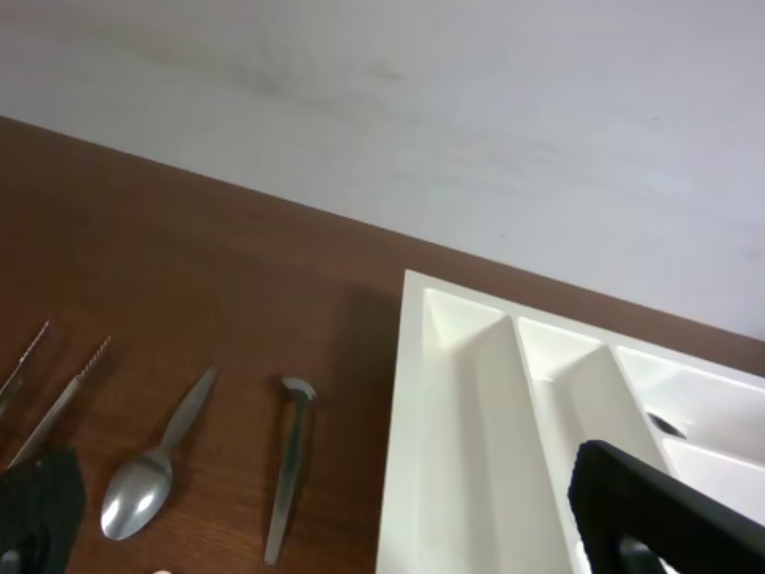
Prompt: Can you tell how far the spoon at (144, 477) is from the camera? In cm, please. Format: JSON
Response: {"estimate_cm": 25.8}

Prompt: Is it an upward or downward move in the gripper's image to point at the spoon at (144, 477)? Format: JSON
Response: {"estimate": "down"}

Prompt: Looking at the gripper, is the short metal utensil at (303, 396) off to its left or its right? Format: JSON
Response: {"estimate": "left"}

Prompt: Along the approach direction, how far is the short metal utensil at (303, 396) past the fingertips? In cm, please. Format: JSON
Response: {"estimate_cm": 21.1}

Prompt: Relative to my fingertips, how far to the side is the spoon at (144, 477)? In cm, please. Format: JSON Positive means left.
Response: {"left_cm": 9.4}

